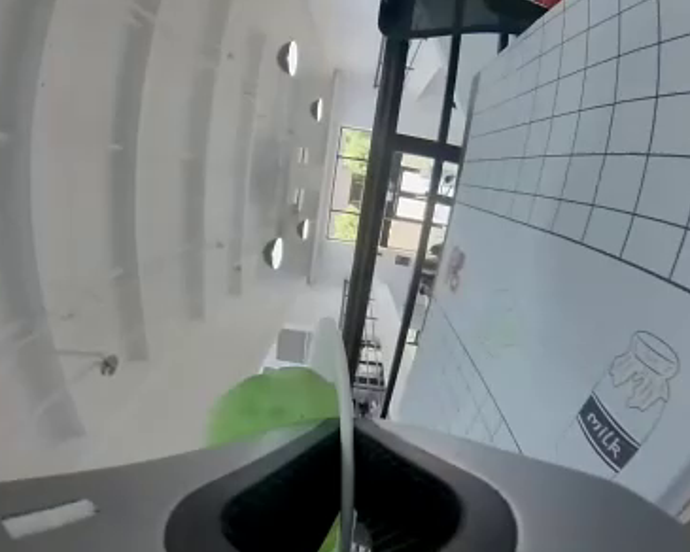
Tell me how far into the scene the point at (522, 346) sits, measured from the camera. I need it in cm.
Close to 42.4 centimeters.
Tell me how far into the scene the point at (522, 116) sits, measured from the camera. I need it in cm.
Close to 47.4 centimeters.
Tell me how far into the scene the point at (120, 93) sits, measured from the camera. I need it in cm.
Close to 233.4 centimeters.
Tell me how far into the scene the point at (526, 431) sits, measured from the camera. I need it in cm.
Close to 37.3 centimeters.
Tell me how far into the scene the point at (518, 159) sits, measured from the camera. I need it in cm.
Close to 48.6 centimeters.
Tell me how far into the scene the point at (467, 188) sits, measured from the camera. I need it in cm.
Close to 72.2 centimeters.
